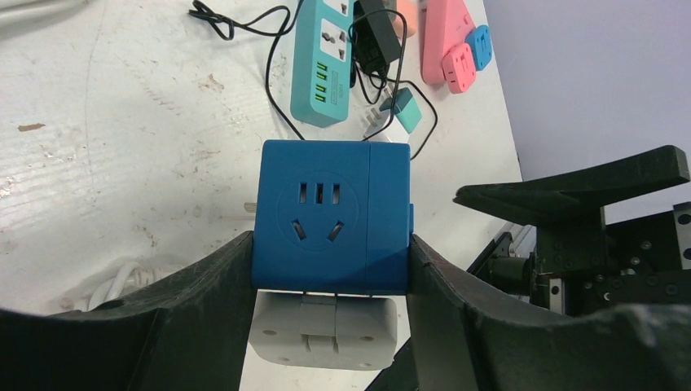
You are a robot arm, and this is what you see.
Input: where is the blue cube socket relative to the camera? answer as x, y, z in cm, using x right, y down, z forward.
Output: [-0.5, 0.6, 13.3]
